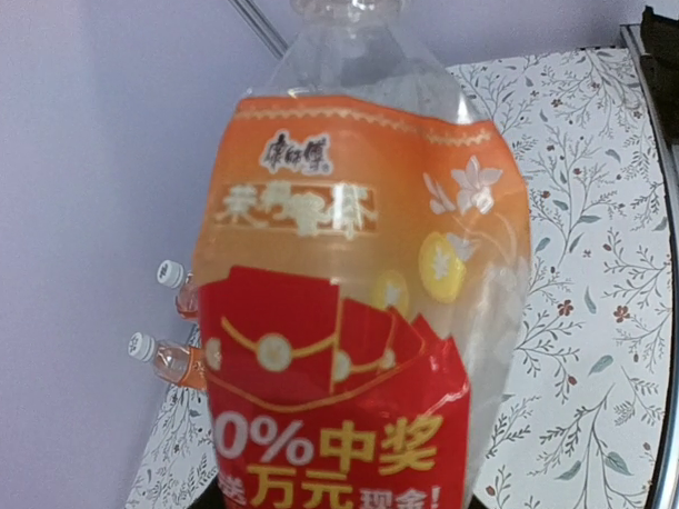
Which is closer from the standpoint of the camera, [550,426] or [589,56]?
[550,426]

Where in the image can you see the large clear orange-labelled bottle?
[351, 317]

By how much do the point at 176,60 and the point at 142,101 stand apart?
0.116 m

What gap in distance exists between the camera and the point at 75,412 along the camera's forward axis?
0.487m

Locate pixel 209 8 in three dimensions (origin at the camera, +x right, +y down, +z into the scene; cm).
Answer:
(-27.7, -52.2, 65.6)

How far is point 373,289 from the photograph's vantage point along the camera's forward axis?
45 millimetres

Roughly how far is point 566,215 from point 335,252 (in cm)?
44.8

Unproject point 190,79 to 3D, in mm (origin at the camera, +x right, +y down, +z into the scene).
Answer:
(-291, -340, 647)

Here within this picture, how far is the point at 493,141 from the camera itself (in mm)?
62

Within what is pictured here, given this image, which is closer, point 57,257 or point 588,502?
point 588,502

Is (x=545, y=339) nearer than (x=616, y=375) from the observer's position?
No

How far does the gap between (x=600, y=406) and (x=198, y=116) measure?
772 millimetres

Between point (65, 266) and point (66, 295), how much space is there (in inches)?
1.80

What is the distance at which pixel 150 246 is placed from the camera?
2.002 feet

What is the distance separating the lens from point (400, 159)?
0.167ft

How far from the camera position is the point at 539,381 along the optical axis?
32.8 centimetres

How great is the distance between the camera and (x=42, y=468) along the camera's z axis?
16.72 inches

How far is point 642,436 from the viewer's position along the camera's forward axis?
24.3 centimetres
